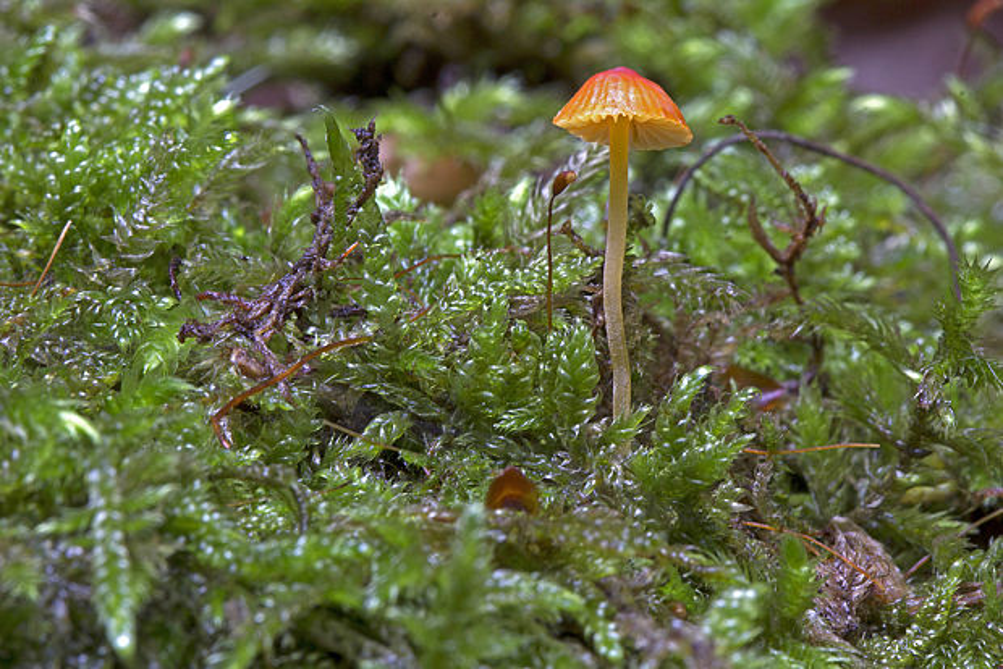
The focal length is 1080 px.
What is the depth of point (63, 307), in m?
0.124
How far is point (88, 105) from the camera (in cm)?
16.1
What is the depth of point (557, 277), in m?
0.129
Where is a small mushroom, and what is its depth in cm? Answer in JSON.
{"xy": [622, 130], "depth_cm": 11.9}
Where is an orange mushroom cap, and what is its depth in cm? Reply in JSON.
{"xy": [626, 104], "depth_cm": 11.3}
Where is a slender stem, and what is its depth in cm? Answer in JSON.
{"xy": [615, 265], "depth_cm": 12.3}
